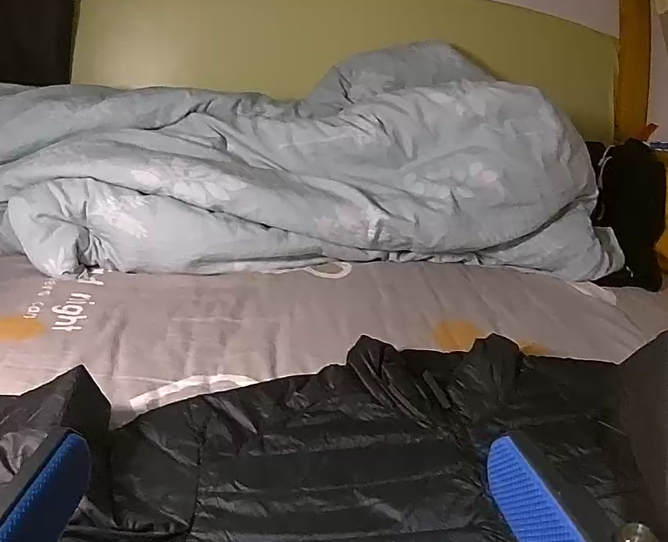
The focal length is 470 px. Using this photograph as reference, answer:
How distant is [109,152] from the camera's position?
2.096 ft

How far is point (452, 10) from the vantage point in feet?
3.300

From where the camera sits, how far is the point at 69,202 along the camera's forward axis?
601mm

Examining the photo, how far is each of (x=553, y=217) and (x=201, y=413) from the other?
2.163 ft

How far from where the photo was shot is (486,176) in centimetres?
71.4

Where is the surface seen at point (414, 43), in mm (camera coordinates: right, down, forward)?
(192, -516, 971)

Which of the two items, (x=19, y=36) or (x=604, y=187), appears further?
(x=604, y=187)

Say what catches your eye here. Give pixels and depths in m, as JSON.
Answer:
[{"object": "grey bedsheet", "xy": [211, 313], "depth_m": 0.570}, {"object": "crumpled pale blue duvet", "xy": [289, 167], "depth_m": 0.753}, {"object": "black puffer jacket", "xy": [326, 519], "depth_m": 0.272}]

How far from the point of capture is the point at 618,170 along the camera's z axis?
36.98 inches

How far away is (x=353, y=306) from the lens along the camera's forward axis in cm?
60.3

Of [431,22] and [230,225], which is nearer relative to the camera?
[230,225]

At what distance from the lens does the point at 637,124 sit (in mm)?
1147

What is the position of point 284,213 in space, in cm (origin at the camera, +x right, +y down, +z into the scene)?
(-7.0, -8.2, 66.7)

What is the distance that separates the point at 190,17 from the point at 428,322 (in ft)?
2.726

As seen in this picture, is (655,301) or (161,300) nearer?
(161,300)

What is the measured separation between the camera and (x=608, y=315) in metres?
0.623

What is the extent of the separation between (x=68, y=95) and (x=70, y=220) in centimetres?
27.0

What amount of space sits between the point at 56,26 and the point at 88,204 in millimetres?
549
